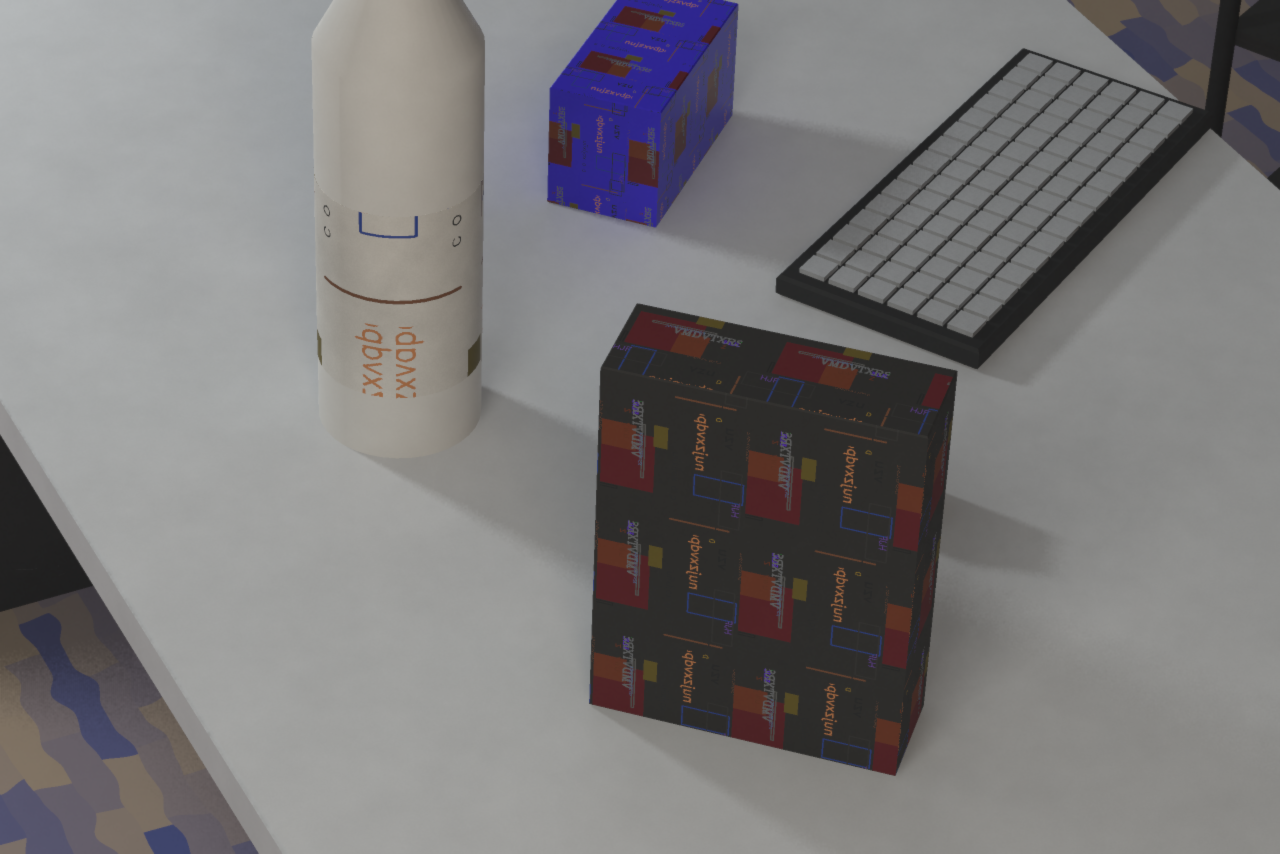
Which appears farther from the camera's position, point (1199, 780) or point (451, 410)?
point (451, 410)

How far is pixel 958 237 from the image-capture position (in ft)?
7.365

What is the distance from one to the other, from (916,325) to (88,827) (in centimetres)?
100.5

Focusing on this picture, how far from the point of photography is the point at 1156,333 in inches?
86.81

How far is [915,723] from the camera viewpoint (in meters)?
1.928

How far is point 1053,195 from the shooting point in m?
2.283

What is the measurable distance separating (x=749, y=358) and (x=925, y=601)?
15.3 cm

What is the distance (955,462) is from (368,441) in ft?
1.032

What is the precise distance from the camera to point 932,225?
2.254 meters

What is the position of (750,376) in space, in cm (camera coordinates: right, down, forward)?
(5.1, -2.3, 180.9)

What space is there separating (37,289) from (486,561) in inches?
13.71

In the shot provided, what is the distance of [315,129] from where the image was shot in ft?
6.565

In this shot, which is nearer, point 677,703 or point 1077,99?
point 677,703

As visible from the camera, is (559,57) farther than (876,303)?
Yes

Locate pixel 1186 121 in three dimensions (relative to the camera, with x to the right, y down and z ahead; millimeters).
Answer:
(329, -184, 2358)

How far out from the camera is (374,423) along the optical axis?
2.078m

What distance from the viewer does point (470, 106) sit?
198.1cm
